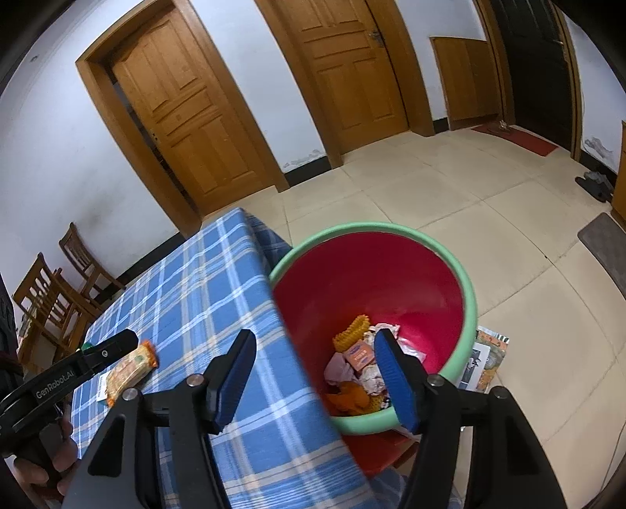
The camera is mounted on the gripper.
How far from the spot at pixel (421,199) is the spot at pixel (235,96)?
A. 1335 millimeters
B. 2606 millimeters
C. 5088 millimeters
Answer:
A
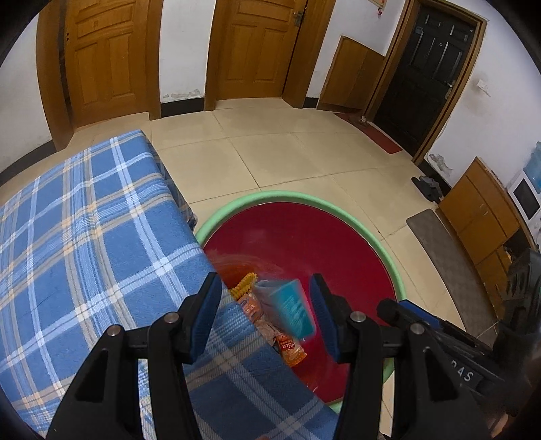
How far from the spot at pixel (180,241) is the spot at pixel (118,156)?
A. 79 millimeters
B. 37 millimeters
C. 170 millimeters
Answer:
C
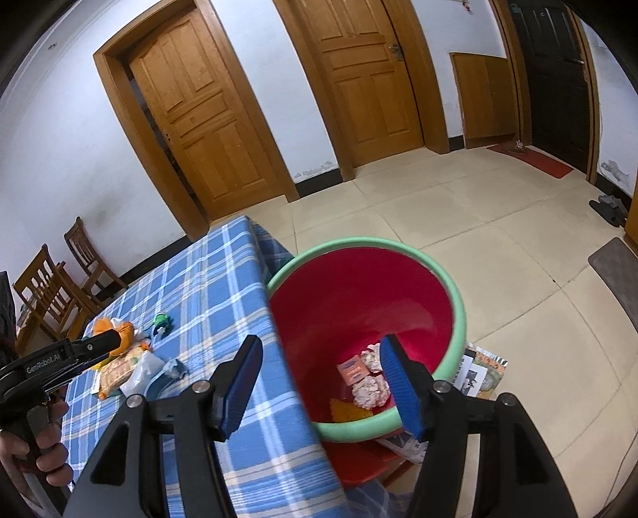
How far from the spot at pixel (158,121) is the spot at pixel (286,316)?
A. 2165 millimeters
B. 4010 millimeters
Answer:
A
